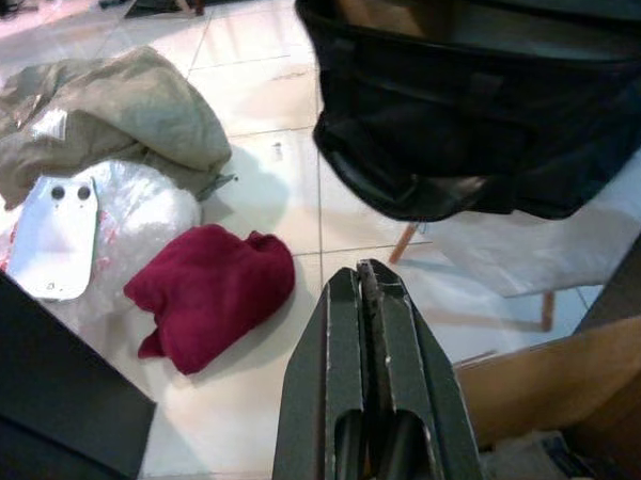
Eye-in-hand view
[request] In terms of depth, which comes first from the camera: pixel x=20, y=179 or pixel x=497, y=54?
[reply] pixel x=497, y=54
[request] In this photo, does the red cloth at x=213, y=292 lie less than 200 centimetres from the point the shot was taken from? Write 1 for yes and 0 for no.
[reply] 1
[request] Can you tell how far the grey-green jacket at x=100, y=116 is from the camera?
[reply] 92.7 centimetres
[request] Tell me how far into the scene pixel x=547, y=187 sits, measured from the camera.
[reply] 51.5 centimetres
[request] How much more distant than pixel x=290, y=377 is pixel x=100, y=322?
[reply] 79.6 centimetres
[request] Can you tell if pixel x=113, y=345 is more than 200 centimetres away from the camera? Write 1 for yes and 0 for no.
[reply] 0
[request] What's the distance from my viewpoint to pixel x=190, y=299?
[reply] 85.1 centimetres
